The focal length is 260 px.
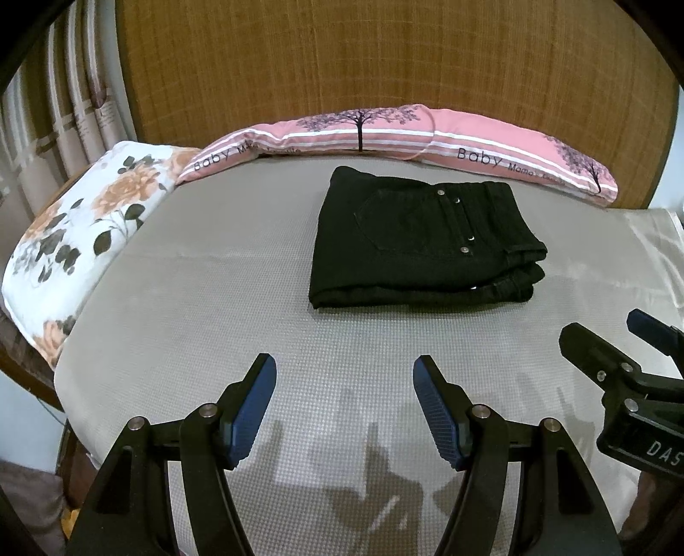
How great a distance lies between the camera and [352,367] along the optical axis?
0.738 ft

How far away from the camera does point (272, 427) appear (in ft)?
0.633

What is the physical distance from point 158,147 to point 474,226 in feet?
2.531

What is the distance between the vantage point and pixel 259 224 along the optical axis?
36.2cm

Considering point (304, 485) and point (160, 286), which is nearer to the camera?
point (304, 485)

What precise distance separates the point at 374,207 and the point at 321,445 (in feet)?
0.877

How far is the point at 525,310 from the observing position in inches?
9.89

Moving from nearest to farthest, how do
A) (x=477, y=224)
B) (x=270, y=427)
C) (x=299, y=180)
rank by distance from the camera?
1. (x=270, y=427)
2. (x=477, y=224)
3. (x=299, y=180)

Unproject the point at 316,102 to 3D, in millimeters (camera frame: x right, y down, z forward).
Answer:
(-71, -492, 562)

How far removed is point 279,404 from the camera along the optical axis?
0.206 meters

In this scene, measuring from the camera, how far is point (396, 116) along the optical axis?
431 millimetres

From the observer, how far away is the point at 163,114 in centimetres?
58.3

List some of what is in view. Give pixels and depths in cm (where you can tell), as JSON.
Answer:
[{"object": "long pink bolster", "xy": [393, 133], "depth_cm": 43.0}, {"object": "floral pillow", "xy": [86, 240]}, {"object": "woven headboard", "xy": [342, 60]}, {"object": "grey bed", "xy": [193, 300], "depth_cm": 28.2}, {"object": "black pants", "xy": [423, 240], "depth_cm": 28.0}]

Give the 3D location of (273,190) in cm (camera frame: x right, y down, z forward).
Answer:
(-12.1, -17.4, 42.4)

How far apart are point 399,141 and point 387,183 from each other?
0.559 ft

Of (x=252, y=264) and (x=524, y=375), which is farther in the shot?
(x=252, y=264)

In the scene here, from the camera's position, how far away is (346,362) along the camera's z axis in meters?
0.229

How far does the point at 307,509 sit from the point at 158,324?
25.7 centimetres
